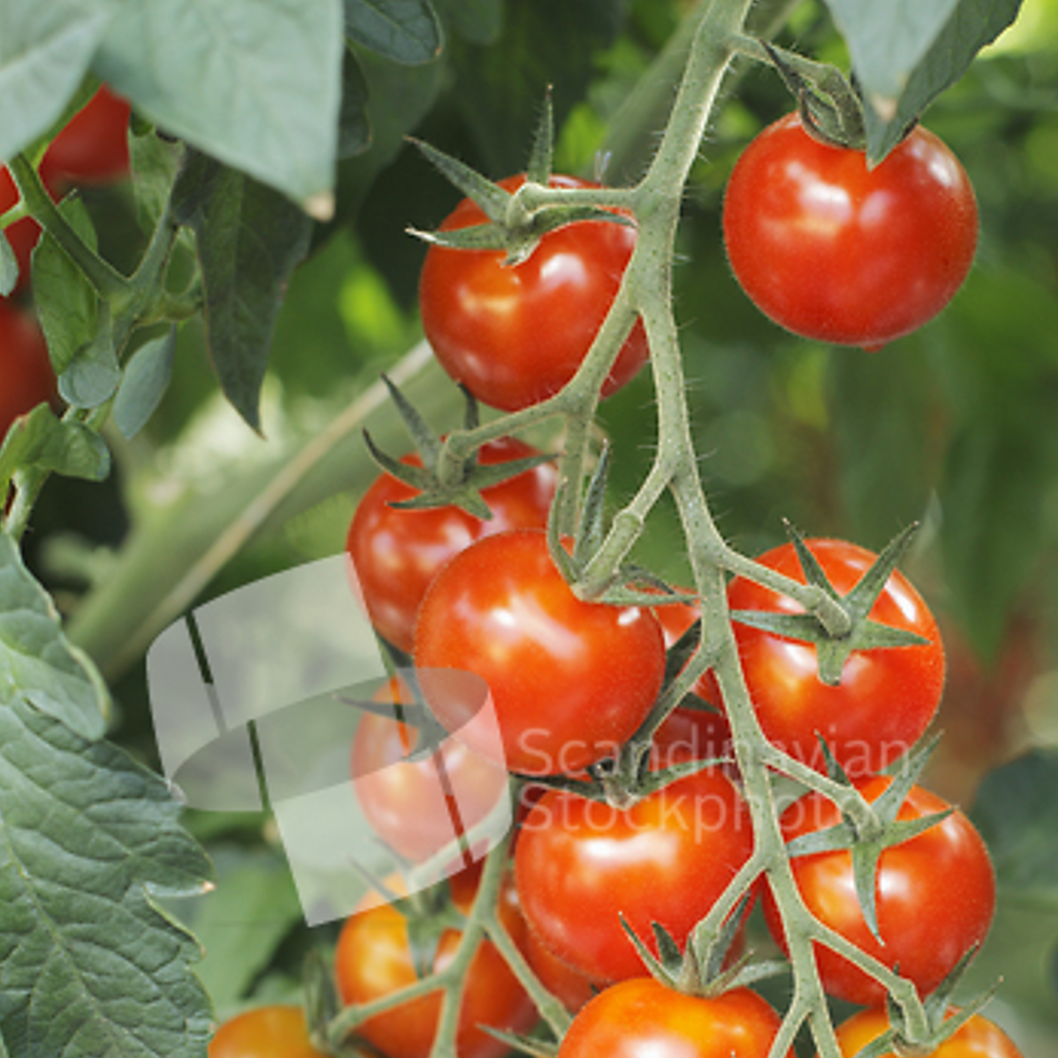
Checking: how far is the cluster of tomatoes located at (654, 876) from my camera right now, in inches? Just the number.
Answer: 10.5
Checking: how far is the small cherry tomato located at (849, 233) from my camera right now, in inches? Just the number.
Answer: 10.4
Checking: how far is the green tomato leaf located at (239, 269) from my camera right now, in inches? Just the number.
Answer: 11.0
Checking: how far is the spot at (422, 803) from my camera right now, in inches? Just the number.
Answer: 11.6
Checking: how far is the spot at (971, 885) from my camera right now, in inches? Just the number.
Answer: 10.7
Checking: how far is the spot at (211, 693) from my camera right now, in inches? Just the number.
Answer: 12.2
